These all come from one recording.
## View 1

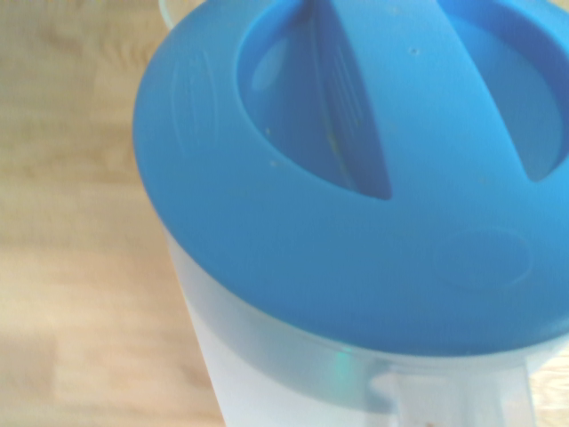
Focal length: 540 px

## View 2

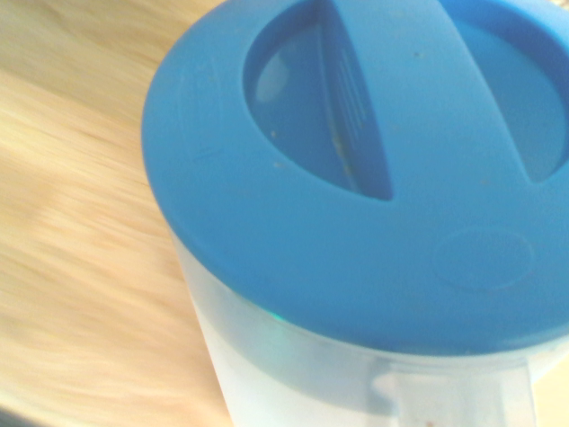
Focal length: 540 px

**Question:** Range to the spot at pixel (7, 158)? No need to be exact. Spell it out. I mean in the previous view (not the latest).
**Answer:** Seventeen inches

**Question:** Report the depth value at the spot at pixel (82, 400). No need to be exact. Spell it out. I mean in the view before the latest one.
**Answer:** Fifteen inches

